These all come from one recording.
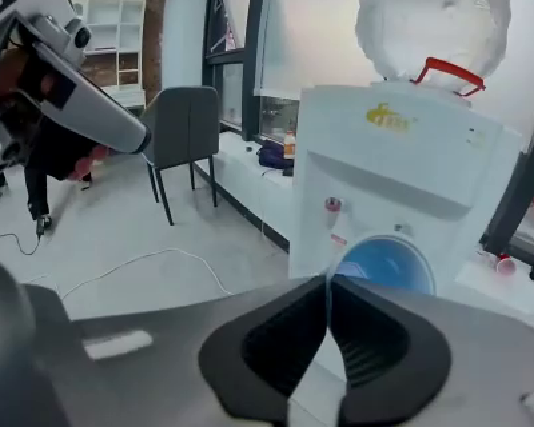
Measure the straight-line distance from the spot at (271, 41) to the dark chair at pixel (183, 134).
85.2 centimetres
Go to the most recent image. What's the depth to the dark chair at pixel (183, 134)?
99.7 centimetres
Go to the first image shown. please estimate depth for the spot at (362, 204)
29.1 centimetres
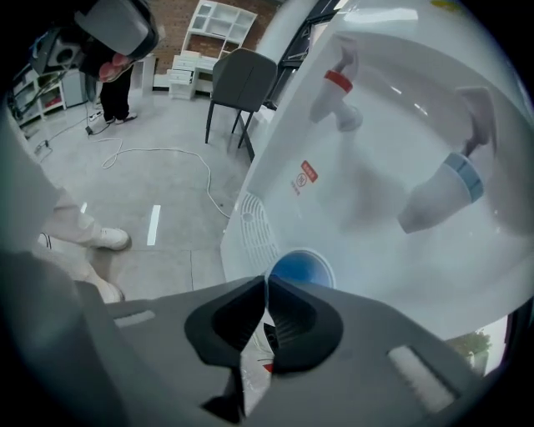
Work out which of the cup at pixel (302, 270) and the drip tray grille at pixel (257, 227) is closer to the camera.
the cup
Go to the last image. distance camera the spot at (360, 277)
9.7 centimetres
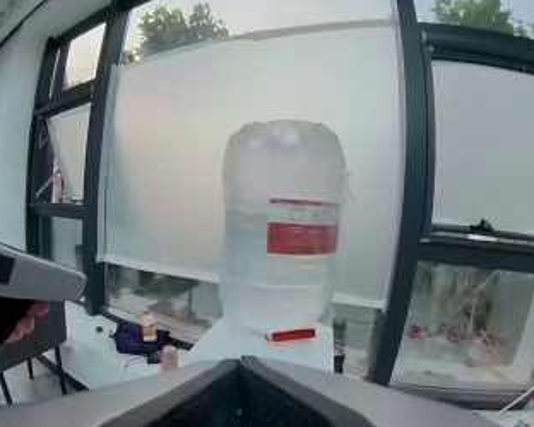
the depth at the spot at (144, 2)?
135.1 centimetres
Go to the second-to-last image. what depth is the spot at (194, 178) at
76.1 centimetres
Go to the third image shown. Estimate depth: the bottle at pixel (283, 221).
45.3 centimetres
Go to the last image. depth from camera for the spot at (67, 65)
160.0 centimetres
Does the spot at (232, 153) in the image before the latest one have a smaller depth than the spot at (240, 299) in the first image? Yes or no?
no
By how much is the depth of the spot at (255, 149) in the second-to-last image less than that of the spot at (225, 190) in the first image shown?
46.0 centimetres
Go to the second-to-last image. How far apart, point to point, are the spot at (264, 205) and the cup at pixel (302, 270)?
15.4 centimetres
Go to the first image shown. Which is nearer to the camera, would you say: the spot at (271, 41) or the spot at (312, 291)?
the spot at (312, 291)
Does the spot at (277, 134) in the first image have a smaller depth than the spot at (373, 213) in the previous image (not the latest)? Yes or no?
no
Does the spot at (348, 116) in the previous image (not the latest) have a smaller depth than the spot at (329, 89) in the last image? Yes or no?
yes
